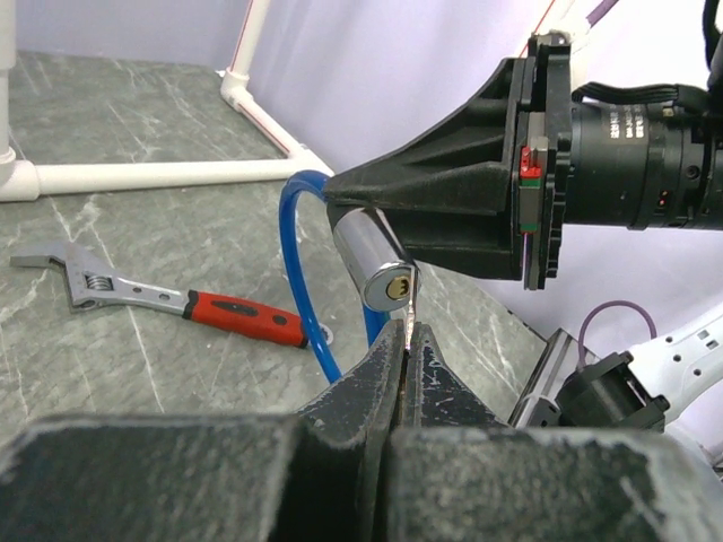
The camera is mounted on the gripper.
Q: If a printed copy of the photo were rotated by 180 degrees once, where would the red handle be, right or left?
A: right
Q: Does the chrome cylinder at 379,264 fail to be nearer the lens than the red handle?
A: no
Q: If the chrome cylinder at 379,264 were slid straight toward the red handle, would it move left or right across the image?
A: left
Q: Does reaching the chrome cylinder at 379,264 with the camera take a longer move than reaching the red handle?
A: no
